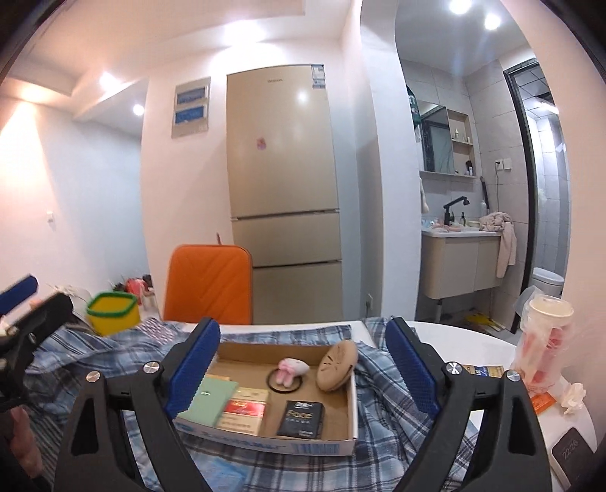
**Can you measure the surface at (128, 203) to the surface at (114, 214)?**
0.32 m

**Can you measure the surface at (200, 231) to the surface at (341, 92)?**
1.49 m

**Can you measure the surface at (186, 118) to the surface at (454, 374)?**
1.97 m

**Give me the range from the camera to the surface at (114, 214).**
2.35 m

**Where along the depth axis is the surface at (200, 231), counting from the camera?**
1.58 m

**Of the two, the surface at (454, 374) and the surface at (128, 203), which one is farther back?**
the surface at (128, 203)

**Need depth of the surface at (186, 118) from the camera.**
1.40 m

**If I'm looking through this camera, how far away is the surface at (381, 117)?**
1.06 m

